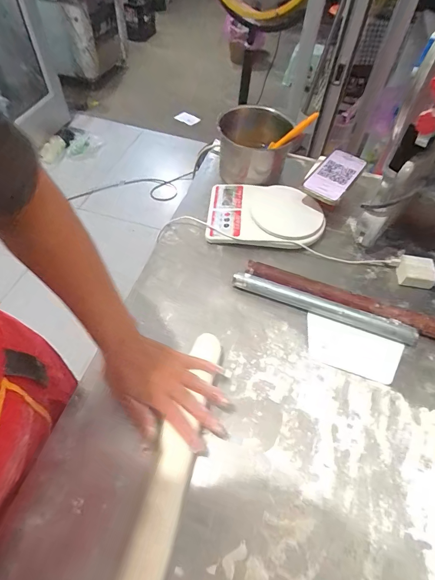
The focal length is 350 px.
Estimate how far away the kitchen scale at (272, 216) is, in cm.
66.5
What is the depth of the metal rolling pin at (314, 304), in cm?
55.6
